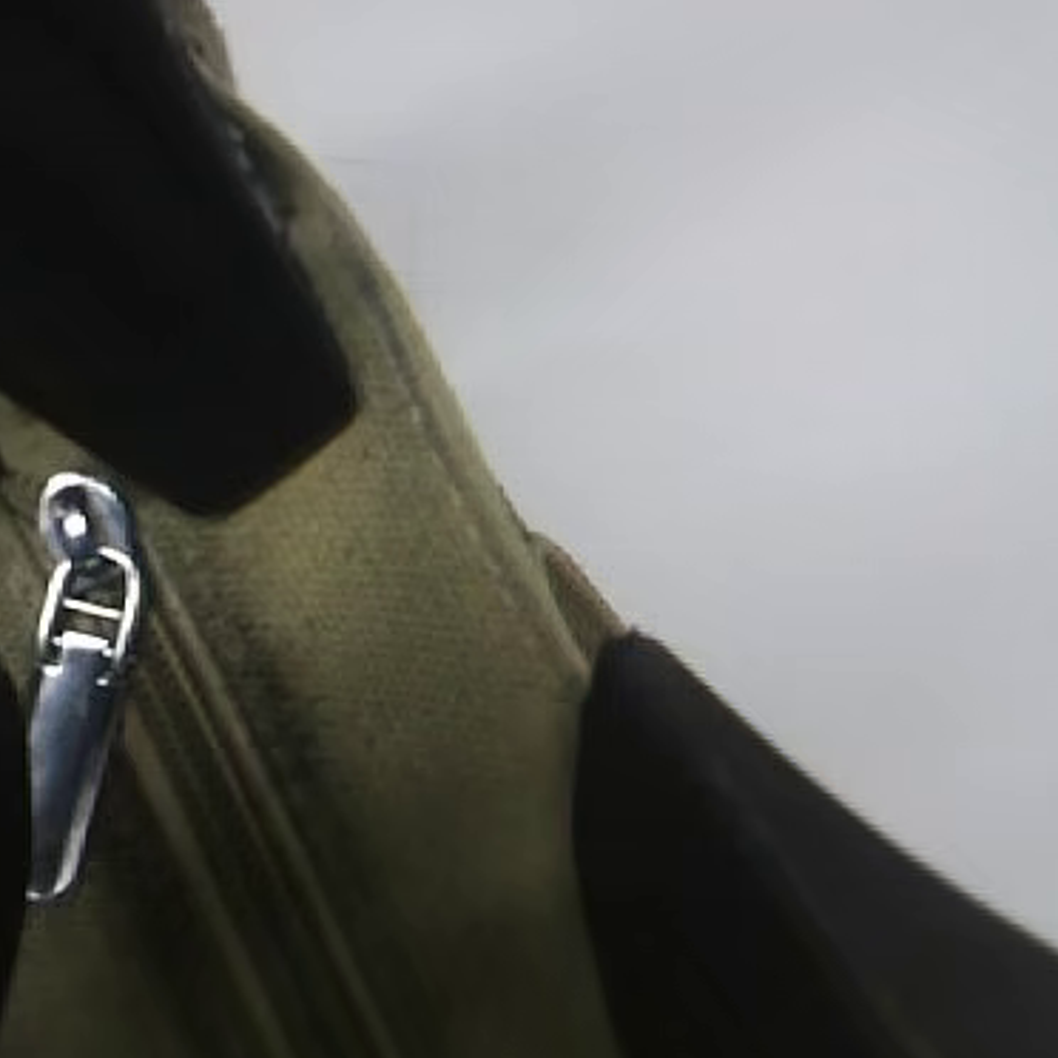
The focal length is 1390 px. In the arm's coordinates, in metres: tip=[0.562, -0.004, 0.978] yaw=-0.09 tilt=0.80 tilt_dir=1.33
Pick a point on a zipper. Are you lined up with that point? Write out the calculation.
Zipper: pixel (246, 837)
Where the gripper would land, going straight down: (274, 795)
Gap right in the picture: about -0.003 m
Gap up in the picture: about -0.004 m
Picture right, in the arm's axes = (cos(yaw), sin(yaw)) = (cos(-0.09), sin(-0.09)) = (0.996, -0.090)
Picture up, in the arm's axes = (-sin(yaw), cos(yaw)) = (0.090, 0.996)
Move = gap right * picture right + gap up * picture up = -0.003 * (0.996, -0.090) + (-0.004) * (0.090, 0.996) = (-0.003, -0.004) m
New position = tip + move = (0.562, -0.004) + (-0.003, -0.004) = (0.559, -0.008) m
Length of the move = sqrt((-0.003)^2 + (-0.004)^2) = 0.005 m
Lined up (within 0.02 m)? 0.005 < 0.02, so yes
